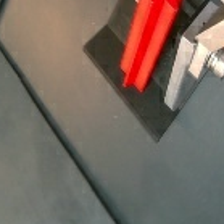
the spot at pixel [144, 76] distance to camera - 267 mm
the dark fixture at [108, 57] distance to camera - 296 mm
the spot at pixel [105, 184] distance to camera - 361 mm
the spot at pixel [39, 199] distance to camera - 351 mm
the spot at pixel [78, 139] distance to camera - 370 mm
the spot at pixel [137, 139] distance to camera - 326 mm
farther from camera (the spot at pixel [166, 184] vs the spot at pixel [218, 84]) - the spot at pixel [166, 184]
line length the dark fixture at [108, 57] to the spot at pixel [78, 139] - 117 mm
